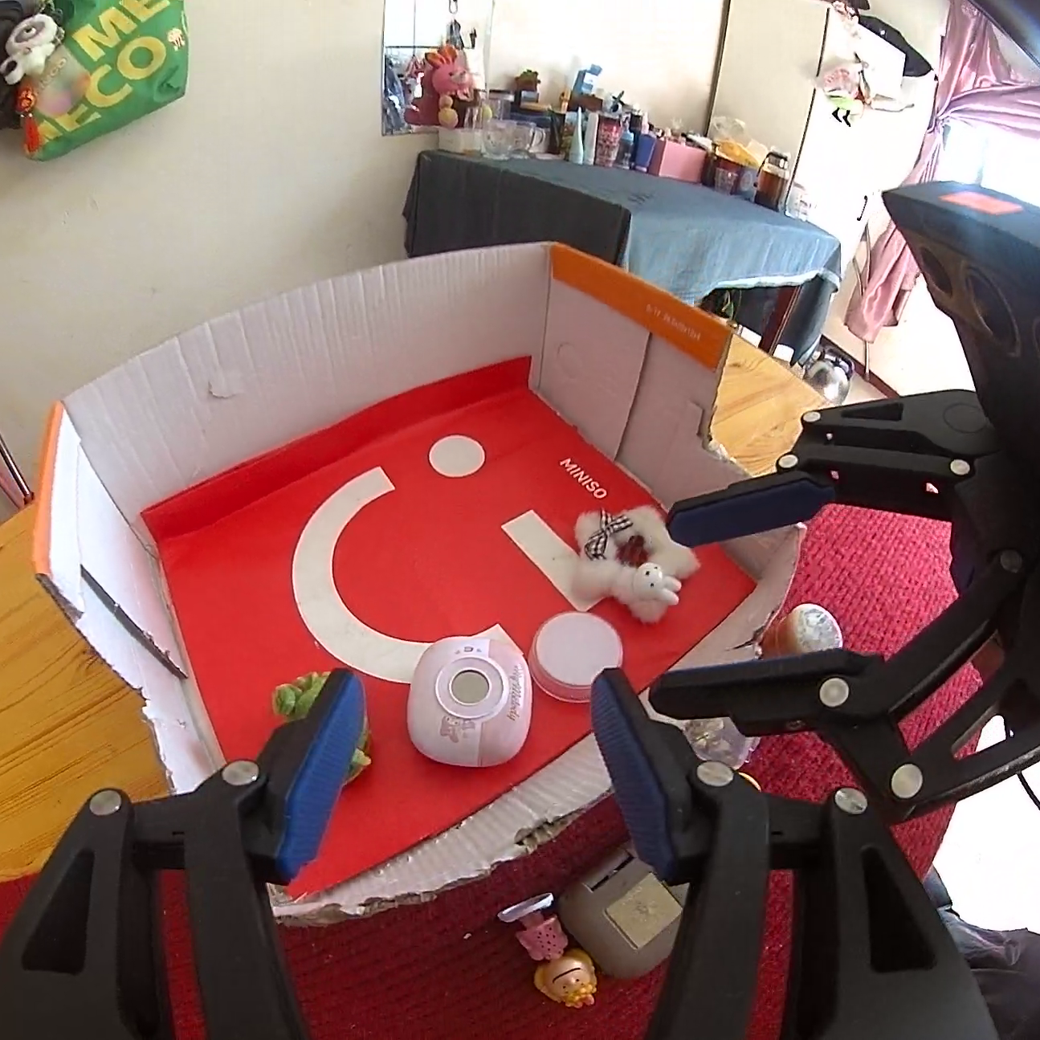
<question>Is the white cardboard box located at 316,342's pixel x-coordinate less than half the image width?</question>
<answer>Yes.</answer>
<question>Tapping the white cardboard box located at 316,342 on its right edge sends it which way, away from the centre or toward the centre of the image?</question>
<answer>Away from the centre.</answer>
